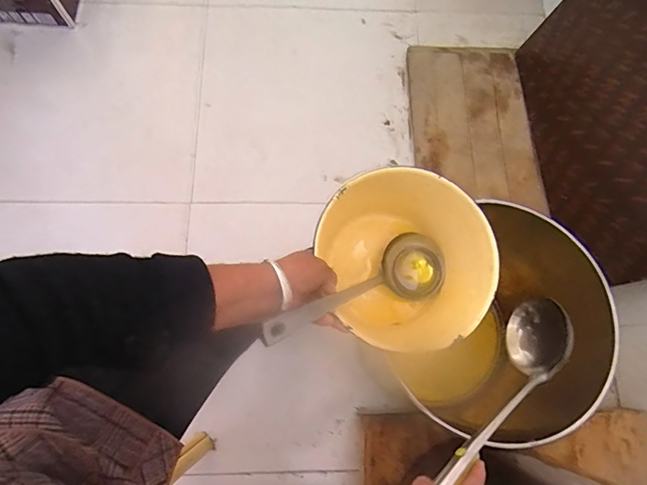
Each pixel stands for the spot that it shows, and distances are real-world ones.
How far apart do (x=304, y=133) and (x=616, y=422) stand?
0.93 metres

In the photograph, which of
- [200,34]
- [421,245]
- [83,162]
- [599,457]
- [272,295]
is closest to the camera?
[272,295]

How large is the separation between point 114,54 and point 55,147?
0.32m

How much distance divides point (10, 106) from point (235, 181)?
605 mm

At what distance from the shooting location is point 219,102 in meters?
1.08

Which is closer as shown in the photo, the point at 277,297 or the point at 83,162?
the point at 277,297

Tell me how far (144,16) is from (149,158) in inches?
17.82

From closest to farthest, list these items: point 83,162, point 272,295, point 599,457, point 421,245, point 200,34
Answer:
point 272,295
point 421,245
point 599,457
point 83,162
point 200,34

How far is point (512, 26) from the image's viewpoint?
1.21 meters

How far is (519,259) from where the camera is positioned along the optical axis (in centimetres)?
70.0

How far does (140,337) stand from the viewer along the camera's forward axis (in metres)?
0.33

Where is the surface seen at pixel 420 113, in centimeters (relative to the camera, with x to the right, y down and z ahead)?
(25.2, -33.4, 107.7)

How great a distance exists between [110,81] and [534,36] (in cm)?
112.3

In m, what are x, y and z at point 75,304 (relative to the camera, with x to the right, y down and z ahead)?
(-0.163, 0.040, 0.272)

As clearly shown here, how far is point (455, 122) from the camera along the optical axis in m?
1.07

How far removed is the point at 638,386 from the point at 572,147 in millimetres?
513

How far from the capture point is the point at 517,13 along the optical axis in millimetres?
1204

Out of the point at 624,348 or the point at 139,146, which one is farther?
the point at 139,146

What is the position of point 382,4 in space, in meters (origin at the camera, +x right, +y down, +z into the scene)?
(0.169, -0.685, 1.193)

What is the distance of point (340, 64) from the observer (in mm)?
1142

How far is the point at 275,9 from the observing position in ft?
3.89

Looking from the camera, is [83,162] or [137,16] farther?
[137,16]

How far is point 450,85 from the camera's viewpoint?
1101mm
